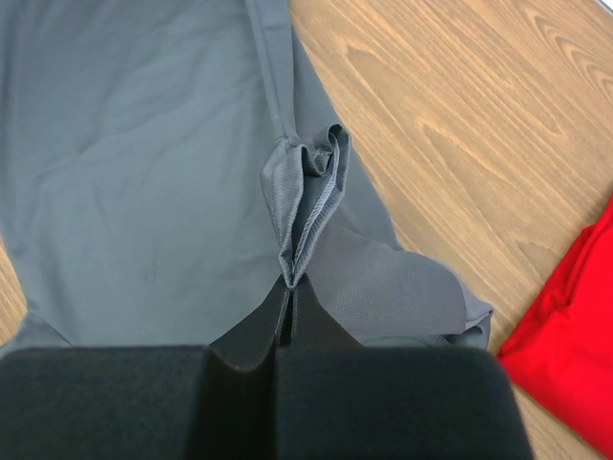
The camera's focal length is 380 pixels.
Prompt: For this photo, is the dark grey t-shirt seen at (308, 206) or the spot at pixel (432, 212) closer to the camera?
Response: The dark grey t-shirt seen at (308, 206), by the look of it.

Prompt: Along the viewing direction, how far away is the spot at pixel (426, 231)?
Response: Roughly 32.8 cm from the viewpoint.

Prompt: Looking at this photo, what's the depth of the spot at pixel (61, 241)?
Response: 32.3 cm.

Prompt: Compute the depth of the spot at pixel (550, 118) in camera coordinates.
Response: Around 35.2 cm.

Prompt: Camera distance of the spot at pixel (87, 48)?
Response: Looks like 36.3 cm.

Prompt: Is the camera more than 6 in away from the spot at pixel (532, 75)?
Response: Yep.

